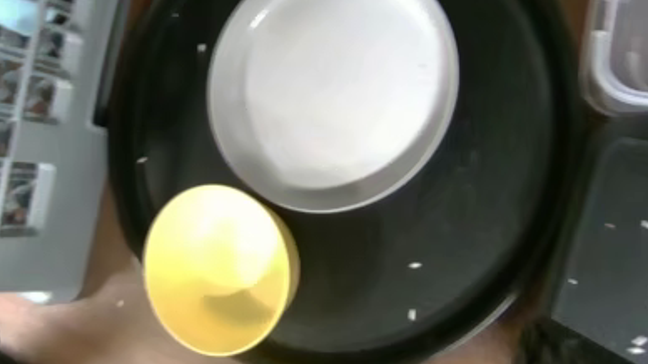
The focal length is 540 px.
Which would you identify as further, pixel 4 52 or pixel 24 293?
pixel 4 52

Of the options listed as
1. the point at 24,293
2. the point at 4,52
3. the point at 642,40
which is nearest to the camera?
the point at 642,40

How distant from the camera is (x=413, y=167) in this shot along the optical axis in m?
0.381

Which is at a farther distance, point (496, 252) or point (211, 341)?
point (211, 341)

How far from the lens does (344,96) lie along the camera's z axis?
15.81 inches

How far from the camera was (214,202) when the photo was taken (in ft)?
1.327

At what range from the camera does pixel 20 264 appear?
0.426 metres

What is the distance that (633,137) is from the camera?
0.338m

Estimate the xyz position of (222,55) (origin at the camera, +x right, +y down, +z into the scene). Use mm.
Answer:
(-81, -100, 420)

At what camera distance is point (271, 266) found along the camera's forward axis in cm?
42.0

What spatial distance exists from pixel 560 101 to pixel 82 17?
1.195 feet

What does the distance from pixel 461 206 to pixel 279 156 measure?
13.7 centimetres

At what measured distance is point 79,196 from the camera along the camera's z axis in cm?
46.2

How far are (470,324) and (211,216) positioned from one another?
7.75 inches

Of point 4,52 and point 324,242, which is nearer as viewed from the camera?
point 324,242

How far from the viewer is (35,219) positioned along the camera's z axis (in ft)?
1.424

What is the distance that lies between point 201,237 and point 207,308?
54 millimetres

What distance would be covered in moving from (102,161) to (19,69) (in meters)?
0.158

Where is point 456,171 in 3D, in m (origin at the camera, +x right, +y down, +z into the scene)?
(0.087, -0.008, 0.375)

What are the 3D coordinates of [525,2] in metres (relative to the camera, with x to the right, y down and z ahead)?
(0.126, -0.114, 0.354)

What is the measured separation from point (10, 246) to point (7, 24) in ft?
0.691

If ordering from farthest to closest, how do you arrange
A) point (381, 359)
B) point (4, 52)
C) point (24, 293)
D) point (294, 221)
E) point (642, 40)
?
point (4, 52)
point (24, 293)
point (294, 221)
point (381, 359)
point (642, 40)

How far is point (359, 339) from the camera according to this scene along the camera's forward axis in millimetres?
396
